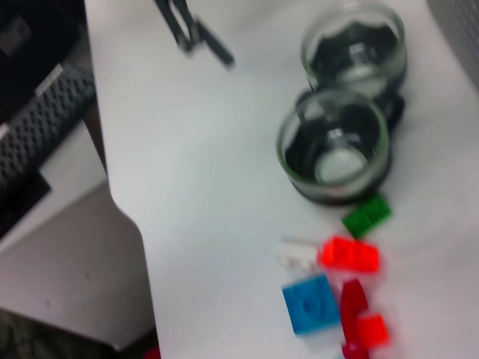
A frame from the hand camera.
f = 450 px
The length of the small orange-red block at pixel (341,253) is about 4 centimeters.
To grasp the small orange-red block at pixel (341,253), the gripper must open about 2 centimeters.
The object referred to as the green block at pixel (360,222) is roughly 3 centimeters long.
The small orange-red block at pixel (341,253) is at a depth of 30 centimeters.
